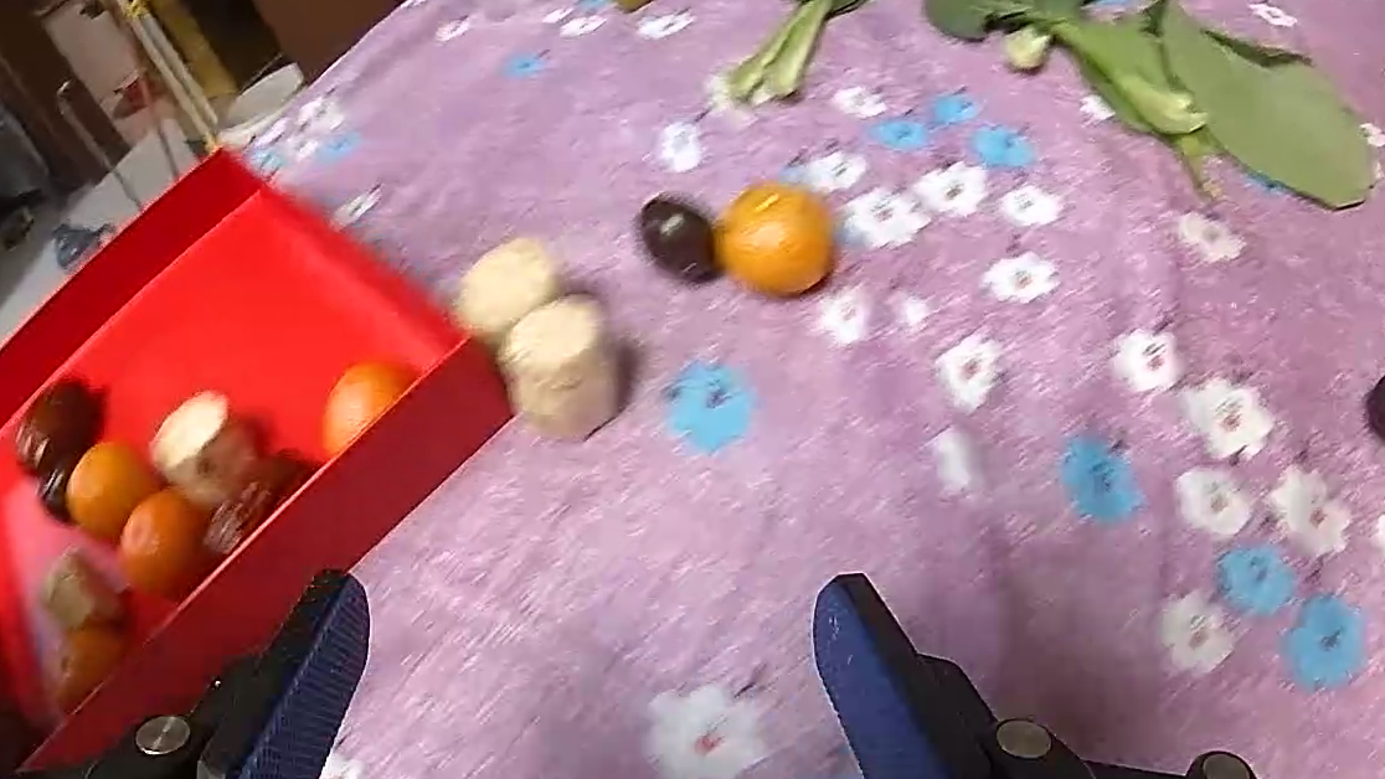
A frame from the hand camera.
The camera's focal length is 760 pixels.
width across the orange seen at 775,237: 0.033 metres.
the orange seen at 775,237 z distance from camera: 0.204 metres.
sensor-to-red tray seen at 230,288 distance: 0.314 metres.
3D dist the orange seen at 775,237 to the red tray seen at 230,288: 0.239 metres.
